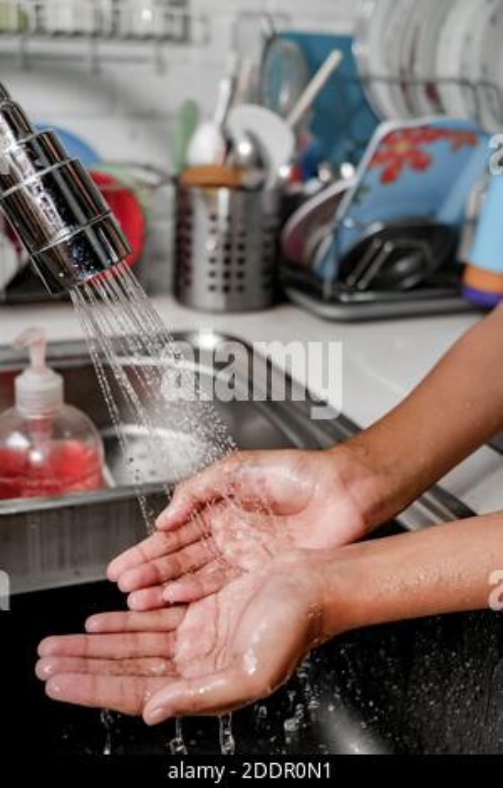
[request] Please tell me the depth of the pump dispenser nozzle as seen from the camera.
[reply] ~1.17 metres
[request] What distance separates the utensil holder from the camera?
[reply] ~1.45 metres
[request] What is the depth value of point (143, 139)?
[reply] ~1.56 metres
